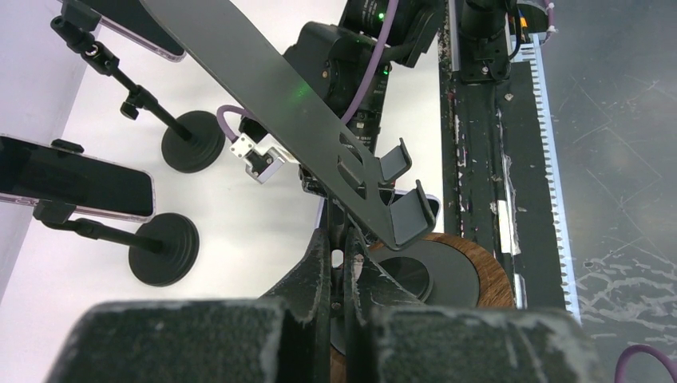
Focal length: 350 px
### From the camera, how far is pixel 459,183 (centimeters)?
47.3

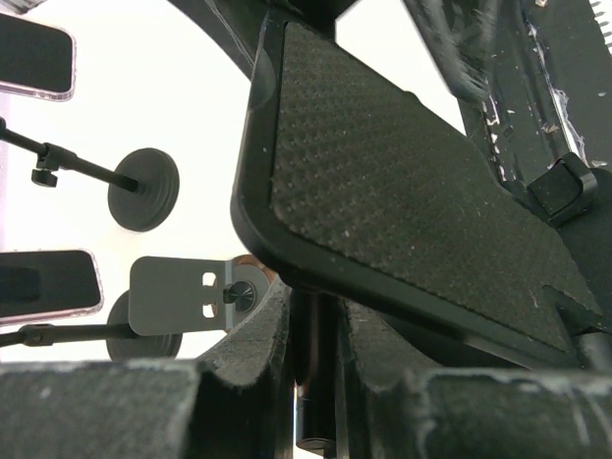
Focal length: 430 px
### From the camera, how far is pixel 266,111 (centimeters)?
6.9

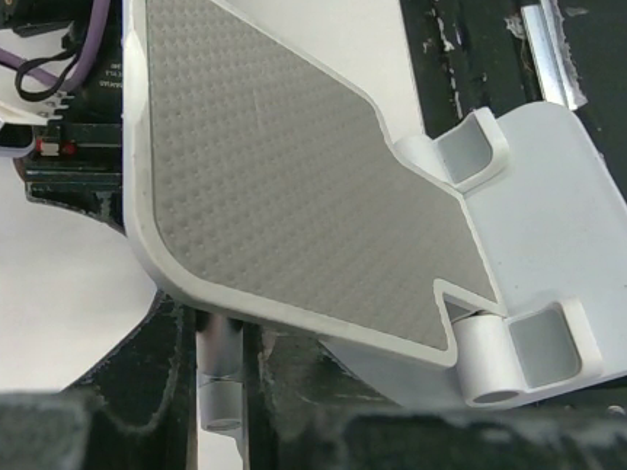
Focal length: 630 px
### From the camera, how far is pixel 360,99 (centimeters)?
13.5

